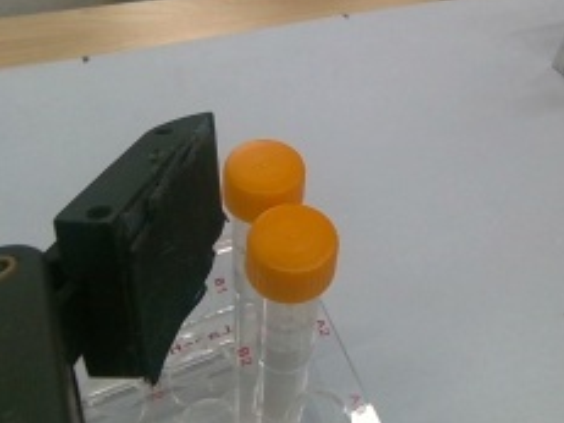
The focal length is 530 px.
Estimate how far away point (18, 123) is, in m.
0.298
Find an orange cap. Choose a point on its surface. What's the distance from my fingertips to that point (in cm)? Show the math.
Where the fingertips would meet: pixel (405, 146), depth: about 11.2 cm
Orange cap: pixel (291, 240), depth: about 11.9 cm
Ahead = object depth - fingertip depth = 11.9 - 11.2 = 0.7 cm
Right of the fingertips: about -2.5 cm
Down from the fingertips: about 2.1 cm
Distance = sqrt(ahead^2 + right^2 + down^2) = sqrt(0.7^2 + (-2.5)^2 + 2.1^2) = 3.3 cm
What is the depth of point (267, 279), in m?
0.116
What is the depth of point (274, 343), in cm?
13.7
